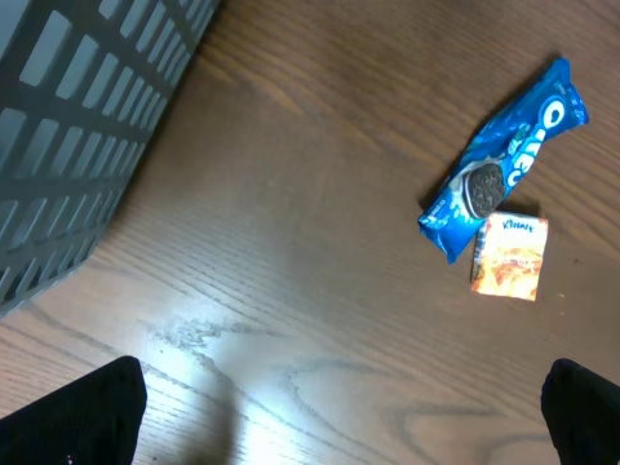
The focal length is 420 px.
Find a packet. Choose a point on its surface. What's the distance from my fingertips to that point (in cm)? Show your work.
Where the fingertips would meet: pixel (336, 382), depth ~ 9.5 cm
Packet: pixel (547, 111), depth ~ 33.8 cm
Ahead = object depth - fingertip depth = 33.8 - 9.5 = 24.3 cm
Right of the fingertips ~ 16.8 cm
Down from the fingertips ~ -13.2 cm
Distance = sqrt(ahead**2 + right**2 + down**2) = sqrt(24.3**2 + 16.8**2 + (-13.2)**2) = 32.4 cm
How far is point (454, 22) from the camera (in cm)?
36.5
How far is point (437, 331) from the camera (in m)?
0.389
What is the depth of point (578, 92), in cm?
38.4
